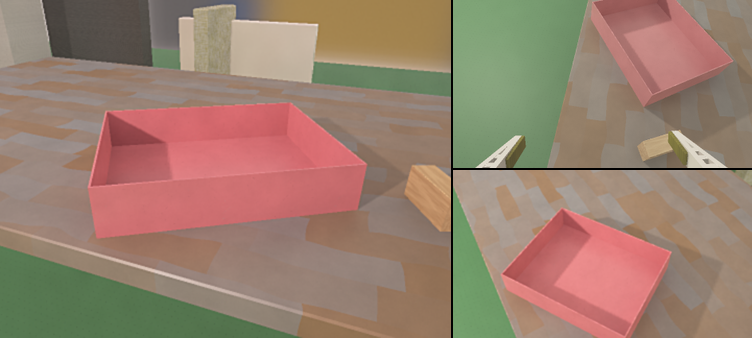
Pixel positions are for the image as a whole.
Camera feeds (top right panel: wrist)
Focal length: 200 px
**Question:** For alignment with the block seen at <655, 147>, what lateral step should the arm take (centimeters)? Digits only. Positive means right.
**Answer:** +10.6

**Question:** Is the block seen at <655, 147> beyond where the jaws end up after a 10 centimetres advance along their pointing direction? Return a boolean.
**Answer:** true

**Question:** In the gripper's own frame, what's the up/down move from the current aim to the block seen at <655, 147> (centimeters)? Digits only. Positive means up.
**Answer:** -14.2

